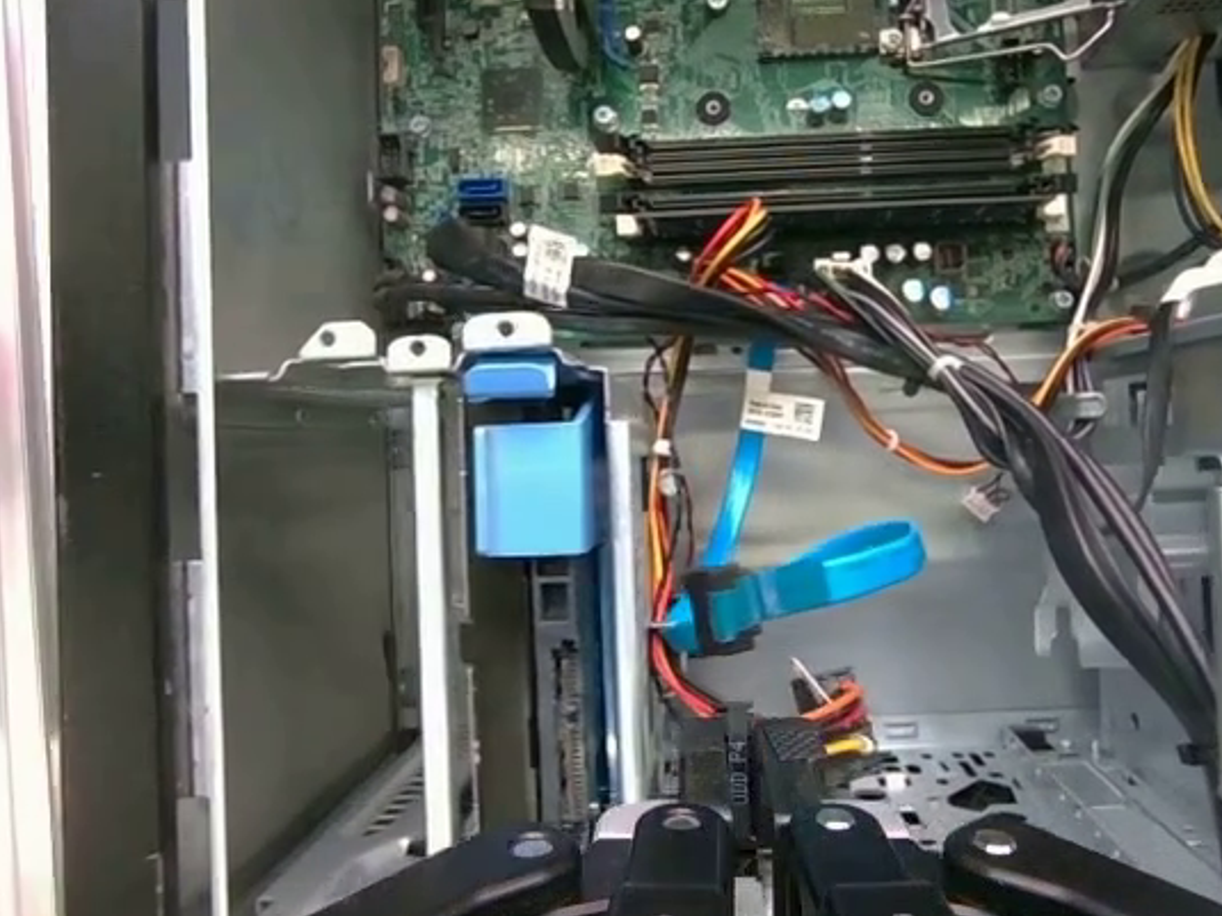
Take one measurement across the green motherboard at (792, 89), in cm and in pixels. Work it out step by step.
Physical size ≈ 24.2 cm
Edges: (382, 89), (1065, 89)
Size in pixels = 1065 - 382 = 683 px
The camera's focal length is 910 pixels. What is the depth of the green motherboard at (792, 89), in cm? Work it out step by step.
Distance = focal length × physical size / size in pixels = 910 × 24.2 / 683 = 32.2 cm
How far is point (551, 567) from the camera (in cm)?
18.5
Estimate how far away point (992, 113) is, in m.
0.32
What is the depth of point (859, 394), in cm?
32.9
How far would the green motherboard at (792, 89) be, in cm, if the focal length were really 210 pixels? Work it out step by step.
Distance = focal length × physical size / size in pixels = 210 × 24.2 / 683 = 7.4 cm
